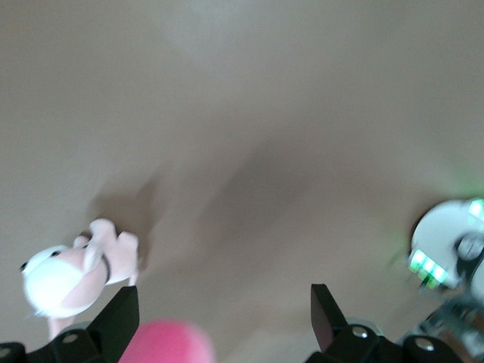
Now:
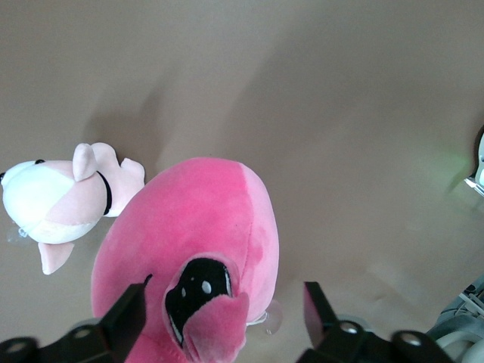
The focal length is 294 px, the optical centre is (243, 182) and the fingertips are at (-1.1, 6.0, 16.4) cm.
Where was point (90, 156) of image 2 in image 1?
[97, 254]
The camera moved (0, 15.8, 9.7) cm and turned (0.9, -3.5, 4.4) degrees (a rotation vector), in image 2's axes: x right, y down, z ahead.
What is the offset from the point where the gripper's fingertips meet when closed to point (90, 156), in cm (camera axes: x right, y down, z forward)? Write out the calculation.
In image 1: (97, 254)
Lens distortion: small
Corrected for the turn = (97, 254) rotated by (-0.9, 3.5, -4.4) degrees = (124, 267)
Disparity in y = 267 − 156 = 111 px
Pixels from centre = 267 − 182 = 85 px
Depth = (focal length × move down − pixels from centre × move ahead) ÷ disparity = (294 × 15.8 − 85 × 9.7) ÷ 111 = (4645.2 − 824.5) ÷ 111 = 3820.7 ÷ 111 = 34.4 cm
Right of the camera ≈ -18.1 cm
Down from the camera ≈ -3.1 cm
From the fingertips = (right, down, depth) − fingertips = (-18.1, -3.1, 34.4) − (-1.1, 6.0, 16.4) = (-17.0, -9.1, 18.0) cm
Between the fingers? no
